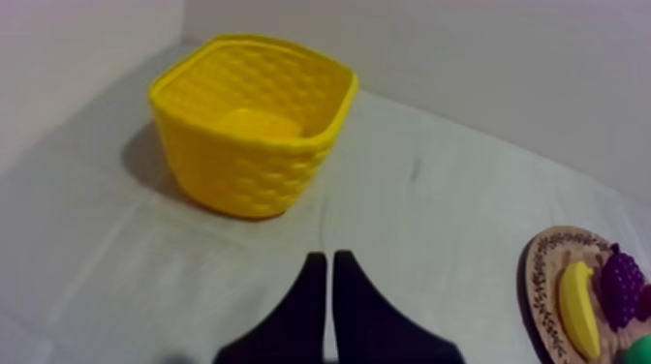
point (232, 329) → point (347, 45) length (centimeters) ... 51.9
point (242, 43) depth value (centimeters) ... 46.5
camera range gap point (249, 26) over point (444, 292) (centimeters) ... 26.8
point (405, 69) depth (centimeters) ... 64.1
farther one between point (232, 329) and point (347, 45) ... point (347, 45)
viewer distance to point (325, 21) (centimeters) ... 61.9
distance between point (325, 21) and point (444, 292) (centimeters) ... 48.9
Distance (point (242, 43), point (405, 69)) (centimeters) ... 30.9
